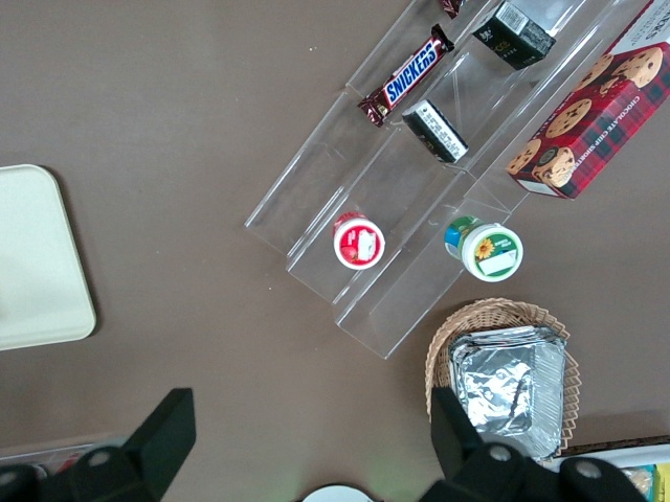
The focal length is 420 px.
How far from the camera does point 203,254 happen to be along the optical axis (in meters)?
0.601

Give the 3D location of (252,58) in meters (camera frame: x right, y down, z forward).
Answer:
(-0.116, -0.249, 0.545)

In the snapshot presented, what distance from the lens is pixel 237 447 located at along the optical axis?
2.206 ft

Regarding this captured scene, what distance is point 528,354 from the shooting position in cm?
61.3

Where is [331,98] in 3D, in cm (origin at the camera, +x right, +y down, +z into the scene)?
(-1.4, -20.2, 56.2)

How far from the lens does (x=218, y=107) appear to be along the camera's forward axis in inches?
21.91

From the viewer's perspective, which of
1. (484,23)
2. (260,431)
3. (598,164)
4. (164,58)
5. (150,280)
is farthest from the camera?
(260,431)

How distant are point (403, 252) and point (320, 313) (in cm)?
15.7

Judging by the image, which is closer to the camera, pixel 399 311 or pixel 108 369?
pixel 399 311

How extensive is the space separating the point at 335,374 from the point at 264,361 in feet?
0.372

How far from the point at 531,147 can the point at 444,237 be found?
0.401 feet

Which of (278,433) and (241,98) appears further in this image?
(278,433)

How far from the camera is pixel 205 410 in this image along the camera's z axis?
0.656 metres

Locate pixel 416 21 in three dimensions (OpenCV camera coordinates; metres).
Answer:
(0.097, -0.296, 0.544)

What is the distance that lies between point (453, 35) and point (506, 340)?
412mm

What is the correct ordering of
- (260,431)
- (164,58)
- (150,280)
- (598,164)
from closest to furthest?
(598,164) < (164,58) < (150,280) < (260,431)

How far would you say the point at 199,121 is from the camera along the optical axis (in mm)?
559

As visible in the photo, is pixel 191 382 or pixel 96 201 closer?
pixel 96 201

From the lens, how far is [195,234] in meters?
0.593

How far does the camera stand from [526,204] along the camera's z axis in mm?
608

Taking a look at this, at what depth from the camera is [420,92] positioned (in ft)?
1.805

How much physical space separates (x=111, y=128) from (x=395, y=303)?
1.461 ft

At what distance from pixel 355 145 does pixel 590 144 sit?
11.75 inches
